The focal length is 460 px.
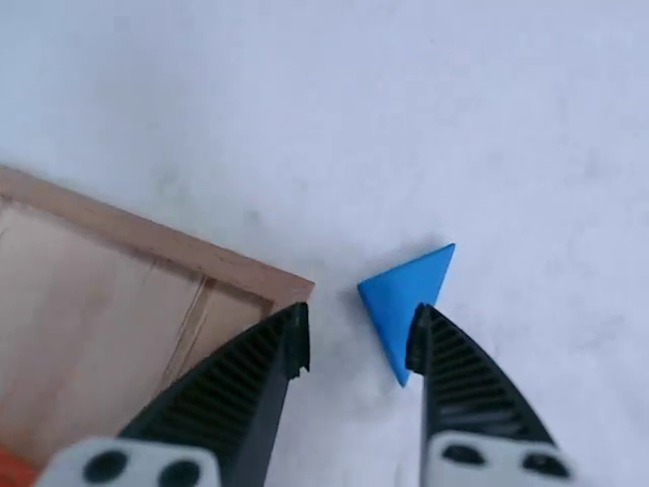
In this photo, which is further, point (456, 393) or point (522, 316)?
point (522, 316)

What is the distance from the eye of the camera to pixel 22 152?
18.6cm

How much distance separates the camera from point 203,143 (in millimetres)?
182

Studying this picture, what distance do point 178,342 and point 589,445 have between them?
140 mm

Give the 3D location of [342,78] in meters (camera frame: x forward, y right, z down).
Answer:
(0.183, 0.009, -0.063)

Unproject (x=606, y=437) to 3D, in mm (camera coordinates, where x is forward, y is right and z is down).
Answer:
(147, 92, 64)

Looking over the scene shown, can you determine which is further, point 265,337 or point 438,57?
point 438,57

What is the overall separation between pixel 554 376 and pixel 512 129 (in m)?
0.09

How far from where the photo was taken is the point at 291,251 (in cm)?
17.0

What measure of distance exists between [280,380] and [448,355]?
1.55 inches

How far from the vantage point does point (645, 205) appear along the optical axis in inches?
6.30

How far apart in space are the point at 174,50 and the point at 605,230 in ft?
0.58

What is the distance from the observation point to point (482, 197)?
0.17 meters

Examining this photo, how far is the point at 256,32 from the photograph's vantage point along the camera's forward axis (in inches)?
7.51

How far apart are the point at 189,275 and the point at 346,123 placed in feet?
0.27

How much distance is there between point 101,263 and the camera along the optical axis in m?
0.17

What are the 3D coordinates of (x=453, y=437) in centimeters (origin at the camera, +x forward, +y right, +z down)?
(7.5, 2.2, 3.3)

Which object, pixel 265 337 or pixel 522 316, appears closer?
pixel 265 337

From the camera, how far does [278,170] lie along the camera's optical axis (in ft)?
0.58

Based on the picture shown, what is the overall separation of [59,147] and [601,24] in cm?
21.6

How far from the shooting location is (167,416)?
0.08m
